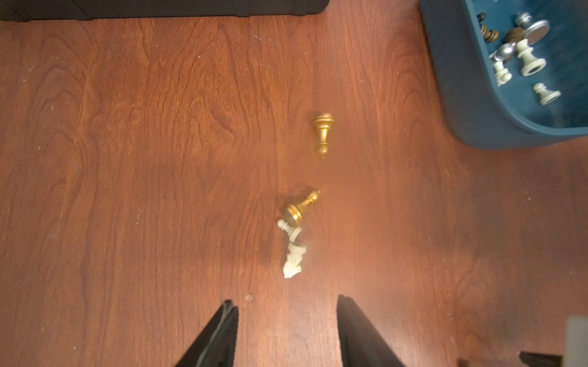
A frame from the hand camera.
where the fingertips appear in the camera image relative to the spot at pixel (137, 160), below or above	Below.
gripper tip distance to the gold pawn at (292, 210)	104 mm.
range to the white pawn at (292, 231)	202 mm.
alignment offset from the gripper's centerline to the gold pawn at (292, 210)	2 mm to the right, 20 mm down.
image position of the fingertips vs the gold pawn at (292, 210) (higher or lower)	Lower.
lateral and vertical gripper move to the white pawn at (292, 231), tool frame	2 mm to the right, 41 mm down.
